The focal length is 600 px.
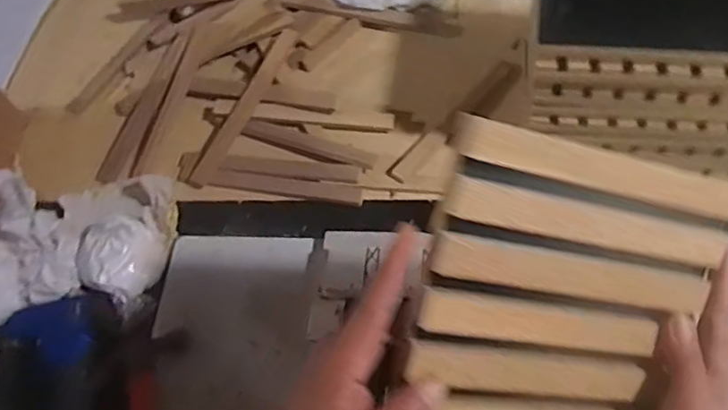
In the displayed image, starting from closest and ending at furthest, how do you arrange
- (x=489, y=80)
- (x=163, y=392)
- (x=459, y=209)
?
(x=459, y=209) < (x=163, y=392) < (x=489, y=80)

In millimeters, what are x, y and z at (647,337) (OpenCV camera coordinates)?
(172, 81, 348)

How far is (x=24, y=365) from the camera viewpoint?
0.656 metres

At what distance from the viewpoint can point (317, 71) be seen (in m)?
0.843

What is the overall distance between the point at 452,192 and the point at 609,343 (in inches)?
5.52

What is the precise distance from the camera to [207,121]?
81.4 centimetres

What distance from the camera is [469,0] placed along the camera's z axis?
0.861 m

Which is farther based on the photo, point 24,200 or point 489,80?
point 489,80

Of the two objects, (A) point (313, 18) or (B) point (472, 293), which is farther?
(A) point (313, 18)

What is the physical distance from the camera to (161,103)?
80.1cm

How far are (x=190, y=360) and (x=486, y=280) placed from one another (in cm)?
42.9

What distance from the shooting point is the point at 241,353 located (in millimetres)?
651

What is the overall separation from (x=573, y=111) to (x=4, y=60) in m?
0.855

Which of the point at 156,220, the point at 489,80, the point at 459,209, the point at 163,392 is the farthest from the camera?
the point at 489,80

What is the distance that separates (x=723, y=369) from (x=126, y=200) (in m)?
0.671

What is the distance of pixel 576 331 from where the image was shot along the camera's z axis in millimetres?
337

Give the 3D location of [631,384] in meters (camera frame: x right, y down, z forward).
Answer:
(0.165, 0.110, 0.353)

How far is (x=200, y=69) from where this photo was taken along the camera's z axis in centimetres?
82.6

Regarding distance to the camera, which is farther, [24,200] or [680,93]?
[24,200]

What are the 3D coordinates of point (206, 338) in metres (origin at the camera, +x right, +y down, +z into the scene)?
(-0.164, 0.142, 0.661)

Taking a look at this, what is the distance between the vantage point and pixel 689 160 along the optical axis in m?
0.649

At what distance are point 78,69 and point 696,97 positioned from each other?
843mm

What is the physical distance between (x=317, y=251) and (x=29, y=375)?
311mm
